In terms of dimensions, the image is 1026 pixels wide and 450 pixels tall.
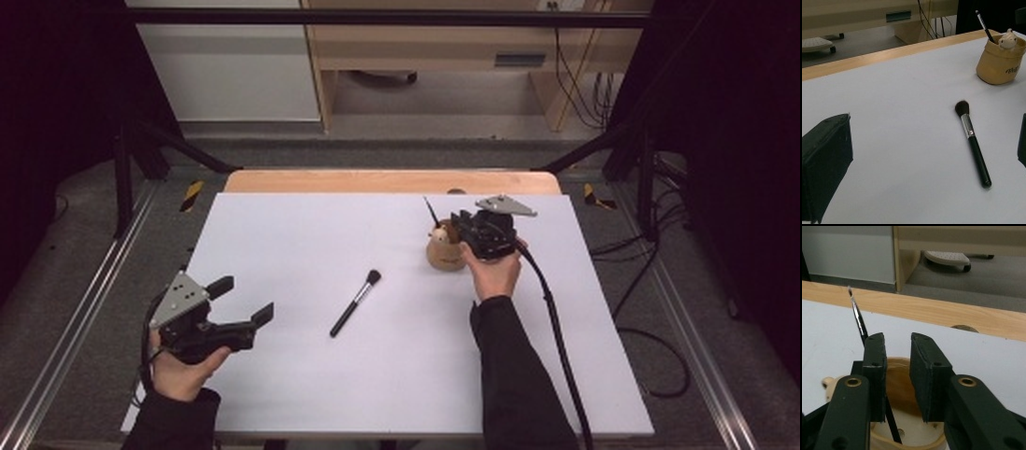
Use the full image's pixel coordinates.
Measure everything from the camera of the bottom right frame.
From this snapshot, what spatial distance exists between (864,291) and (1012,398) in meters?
0.324

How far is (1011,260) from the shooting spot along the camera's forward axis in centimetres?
194.2

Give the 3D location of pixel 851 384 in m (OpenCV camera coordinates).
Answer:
(-0.022, 0.016, 0.069)

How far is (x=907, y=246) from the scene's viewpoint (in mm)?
1330

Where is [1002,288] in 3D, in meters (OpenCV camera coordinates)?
(0.630, -0.364, 1.597)

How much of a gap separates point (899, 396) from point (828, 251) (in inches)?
62.19

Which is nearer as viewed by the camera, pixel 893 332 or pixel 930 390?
pixel 930 390

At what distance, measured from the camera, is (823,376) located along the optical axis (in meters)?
0.238

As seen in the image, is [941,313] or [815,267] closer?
[941,313]

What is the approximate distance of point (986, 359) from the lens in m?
0.267

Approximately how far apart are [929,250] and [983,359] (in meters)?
1.202

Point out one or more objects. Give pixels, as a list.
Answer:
- thin brush [859, 321]

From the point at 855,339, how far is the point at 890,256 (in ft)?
3.989

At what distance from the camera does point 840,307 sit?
13.67 inches

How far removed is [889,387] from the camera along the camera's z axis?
187 millimetres

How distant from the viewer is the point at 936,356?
8.6cm

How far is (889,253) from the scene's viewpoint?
1.353 m

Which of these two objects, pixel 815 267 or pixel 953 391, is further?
pixel 815 267
